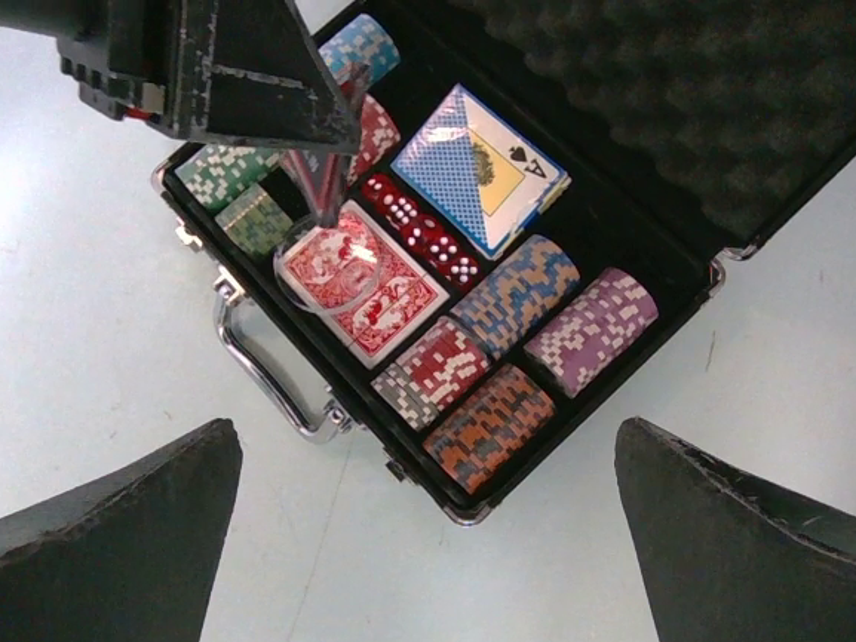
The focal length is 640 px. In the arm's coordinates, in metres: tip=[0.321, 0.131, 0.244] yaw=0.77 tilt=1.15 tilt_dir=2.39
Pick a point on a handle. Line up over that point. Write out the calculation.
Handle: at (336, 423)
Going straight down, the gripper lands at: (468, 486)
Error right in the picture ~ -0.075 m
Error up in the picture ~ 0.036 m
Picture right, in the arm's axes = (cos(yaw), sin(yaw)) = (cos(0.77), sin(0.77)) = (0.718, 0.696)
Picture up, in the arm's axes = (-sin(yaw), cos(yaw)) = (-0.696, 0.718)
Move = error right * picture right + error up * picture up = -0.075 * (0.718, 0.696) + 0.036 * (-0.696, 0.718) = (-0.079, -0.026) m
Goal = tip + move = (0.321, 0.131) + (-0.079, -0.026) = (0.242, 0.105) m
Distance to move = sqrt((-0.079)**2 + (-0.026)**2) = 0.083 m
Lined up before moving (within 0.02 m)? 0.083 >= 0.02, so no
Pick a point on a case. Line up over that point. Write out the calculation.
Case: at (702, 104)
Going straight down, the gripper lands at: (468, 486)
Error right in the picture ~ 0.125 m
Error up in the picture ~ 0.184 m
Picture right, in the arm's axes = (cos(yaw), sin(yaw)) = (cos(0.77), sin(0.77)) = (0.718, 0.696)
Picture up, in the arm's axes = (-sin(yaw), cos(yaw)) = (-0.696, 0.718)
Move = error right * picture right + error up * picture up = 0.125 * (0.718, 0.696) + 0.184 * (-0.696, 0.718) = (-0.038, 0.219) m
Goal = tip + move = (0.321, 0.131) + (-0.038, 0.219) = (0.283, 0.350) m
Distance to move = sqrt((-0.038)**2 + 0.219**2) = 0.222 m
Lined up before moving (within 0.02 m)? 0.222 >= 0.02, so no
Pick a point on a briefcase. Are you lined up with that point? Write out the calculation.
Briefcase: at (603, 140)
Going straight down, the gripper lands at: (468, 486)
Error right in the picture ~ 0.084 m
Error up in the picture ~ 0.197 m
Picture right, in the arm's axes = (cos(yaw), sin(yaw)) = (cos(0.77), sin(0.77)) = (0.718, 0.696)
Picture up, in the arm's axes = (-sin(yaw), cos(yaw)) = (-0.696, 0.718)
Move = error right * picture right + error up * picture up = 0.084 * (0.718, 0.696) + 0.197 * (-0.696, 0.718) = (-0.077, 0.200) m
Goal = tip + move = (0.321, 0.131) + (-0.077, 0.200) = (0.244, 0.331) m
Distance to move = sqrt((-0.077)**2 + 0.200**2) = 0.214 m
Lined up (within 0.02 m)? 0.214 >= 0.02, so no
